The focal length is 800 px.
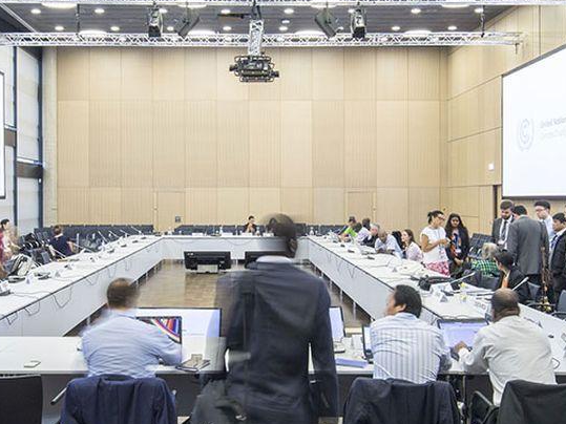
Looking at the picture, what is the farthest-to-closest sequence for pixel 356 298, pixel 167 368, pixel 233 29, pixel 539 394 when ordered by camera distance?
pixel 233 29 > pixel 356 298 > pixel 167 368 > pixel 539 394

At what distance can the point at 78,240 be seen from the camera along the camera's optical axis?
18.2 meters

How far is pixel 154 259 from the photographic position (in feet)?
55.5

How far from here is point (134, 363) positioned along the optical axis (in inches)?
153

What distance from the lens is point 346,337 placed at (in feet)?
16.5

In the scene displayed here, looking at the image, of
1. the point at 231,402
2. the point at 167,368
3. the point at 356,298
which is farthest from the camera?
the point at 356,298

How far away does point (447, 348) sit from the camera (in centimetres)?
440

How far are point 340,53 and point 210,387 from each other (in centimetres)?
1917

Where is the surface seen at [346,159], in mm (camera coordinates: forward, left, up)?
(21134, -1621, 1375)

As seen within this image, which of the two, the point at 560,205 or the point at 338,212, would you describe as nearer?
the point at 560,205

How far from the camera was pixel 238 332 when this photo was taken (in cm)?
276

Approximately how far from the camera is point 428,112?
70.0 ft

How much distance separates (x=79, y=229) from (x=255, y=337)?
724 inches

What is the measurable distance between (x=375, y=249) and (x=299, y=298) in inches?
404

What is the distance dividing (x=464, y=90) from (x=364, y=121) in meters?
2.72

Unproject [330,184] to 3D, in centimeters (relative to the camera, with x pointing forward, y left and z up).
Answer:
(2112, -121, 72)

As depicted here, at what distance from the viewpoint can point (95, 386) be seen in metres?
3.58

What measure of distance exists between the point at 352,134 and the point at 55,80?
792cm

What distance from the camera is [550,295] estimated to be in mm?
9007

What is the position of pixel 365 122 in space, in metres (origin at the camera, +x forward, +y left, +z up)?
(21.22, -2.14, 2.34)

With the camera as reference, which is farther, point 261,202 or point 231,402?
point 261,202

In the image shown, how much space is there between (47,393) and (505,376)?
264 cm

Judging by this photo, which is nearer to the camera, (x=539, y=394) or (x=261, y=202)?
(x=539, y=394)
